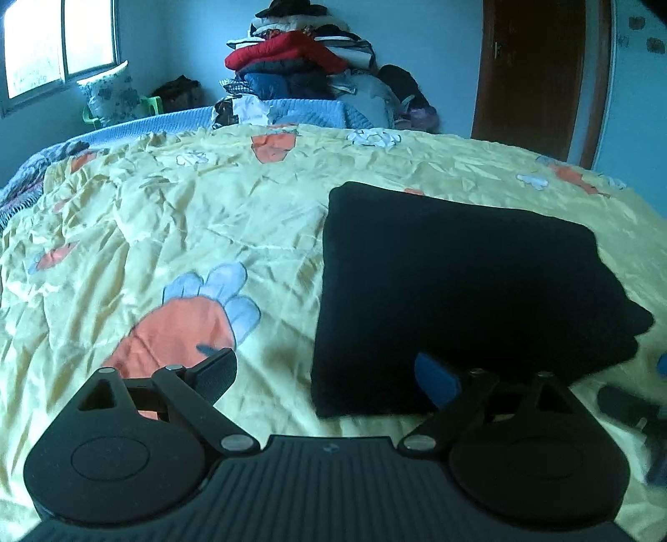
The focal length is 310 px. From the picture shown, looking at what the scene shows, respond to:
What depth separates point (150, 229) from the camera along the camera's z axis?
0.295 meters

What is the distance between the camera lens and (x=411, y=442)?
6.2cm

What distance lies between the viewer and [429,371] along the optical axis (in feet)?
0.419

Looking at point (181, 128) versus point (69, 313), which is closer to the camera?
point (69, 313)

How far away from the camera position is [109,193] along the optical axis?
15.44 inches

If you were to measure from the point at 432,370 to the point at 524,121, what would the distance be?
262.9 centimetres

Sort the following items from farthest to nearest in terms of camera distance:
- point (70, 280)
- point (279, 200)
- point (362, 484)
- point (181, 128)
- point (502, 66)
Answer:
1. point (502, 66)
2. point (181, 128)
3. point (279, 200)
4. point (70, 280)
5. point (362, 484)

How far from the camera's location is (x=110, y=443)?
49 mm

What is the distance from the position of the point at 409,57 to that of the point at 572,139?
1.483m

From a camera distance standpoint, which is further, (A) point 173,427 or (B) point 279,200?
(B) point 279,200

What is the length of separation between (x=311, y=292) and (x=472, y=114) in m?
2.485

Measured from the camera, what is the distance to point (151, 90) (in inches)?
76.50

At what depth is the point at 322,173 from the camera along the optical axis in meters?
0.398

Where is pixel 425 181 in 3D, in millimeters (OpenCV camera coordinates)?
(124, -129, 380)

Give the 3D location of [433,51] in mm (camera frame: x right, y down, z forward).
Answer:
(762, -1693, 1751)

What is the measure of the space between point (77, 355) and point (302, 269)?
19.7 cm

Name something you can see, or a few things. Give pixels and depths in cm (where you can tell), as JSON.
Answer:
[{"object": "brown door", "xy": [534, 78], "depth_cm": 161.7}, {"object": "black pants", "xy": [459, 282], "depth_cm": 20.4}, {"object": "yellow carrot-print bedspread", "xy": [167, 234], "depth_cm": 29.1}, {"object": "window", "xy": [58, 45]}]

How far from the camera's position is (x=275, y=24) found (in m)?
1.465
